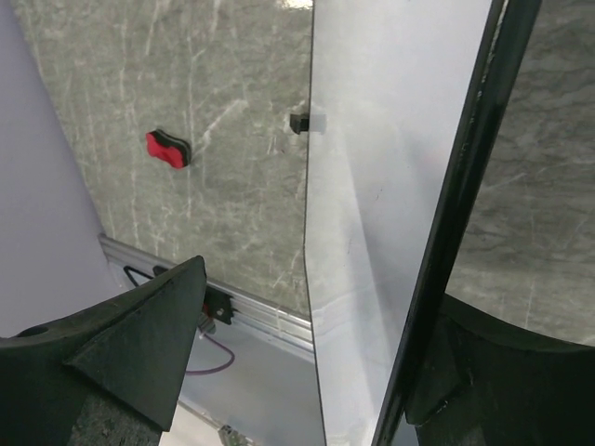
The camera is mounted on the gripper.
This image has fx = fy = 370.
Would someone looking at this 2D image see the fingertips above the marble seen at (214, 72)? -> no
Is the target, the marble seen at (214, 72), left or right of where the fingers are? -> left
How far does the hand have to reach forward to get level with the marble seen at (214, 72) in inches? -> approximately 12.8 in
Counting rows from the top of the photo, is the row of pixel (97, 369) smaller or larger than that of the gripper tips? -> larger
